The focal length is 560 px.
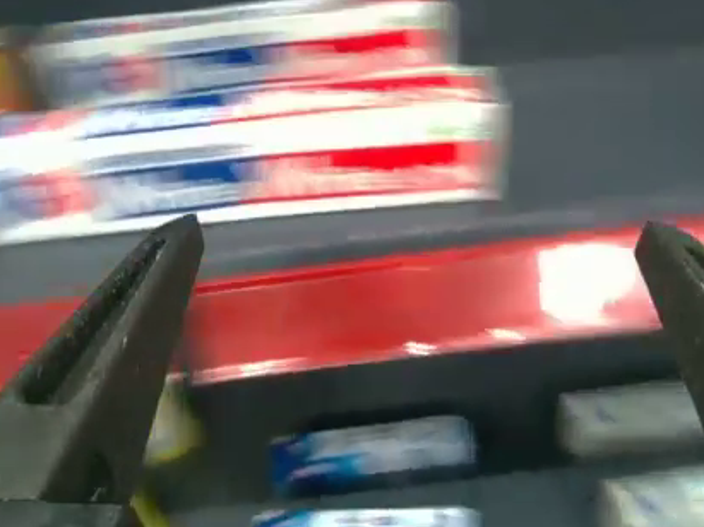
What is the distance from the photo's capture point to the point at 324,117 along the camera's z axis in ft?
0.674

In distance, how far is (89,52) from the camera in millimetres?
305

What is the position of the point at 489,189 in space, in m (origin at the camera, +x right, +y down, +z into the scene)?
(0.058, -0.031, 0.233)

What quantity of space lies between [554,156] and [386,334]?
112mm

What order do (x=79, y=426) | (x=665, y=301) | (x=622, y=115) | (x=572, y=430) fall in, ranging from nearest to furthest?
(x=79, y=426) < (x=665, y=301) < (x=622, y=115) < (x=572, y=430)

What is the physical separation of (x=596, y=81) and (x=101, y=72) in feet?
0.886

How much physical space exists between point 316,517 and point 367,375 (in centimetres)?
18.3

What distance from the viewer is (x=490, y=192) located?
0.232 metres

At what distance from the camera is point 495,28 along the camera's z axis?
35.5cm

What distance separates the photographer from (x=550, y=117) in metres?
0.275

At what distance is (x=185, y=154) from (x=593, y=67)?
0.231 meters

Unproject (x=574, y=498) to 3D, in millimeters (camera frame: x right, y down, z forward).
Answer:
(225, 238, 550)

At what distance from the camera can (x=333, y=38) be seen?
303mm

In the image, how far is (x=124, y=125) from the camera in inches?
8.42

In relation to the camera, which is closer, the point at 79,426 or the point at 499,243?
the point at 79,426

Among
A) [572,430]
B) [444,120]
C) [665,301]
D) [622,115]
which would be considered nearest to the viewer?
[665,301]

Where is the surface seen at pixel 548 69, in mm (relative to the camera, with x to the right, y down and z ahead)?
(112, -110, 313)

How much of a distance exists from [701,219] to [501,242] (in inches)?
3.20

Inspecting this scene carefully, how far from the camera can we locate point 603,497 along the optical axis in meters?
0.521

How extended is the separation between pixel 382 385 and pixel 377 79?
49.3 cm

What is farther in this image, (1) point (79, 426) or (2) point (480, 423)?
(2) point (480, 423)

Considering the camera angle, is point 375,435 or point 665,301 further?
point 375,435

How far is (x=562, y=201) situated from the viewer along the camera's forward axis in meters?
0.222
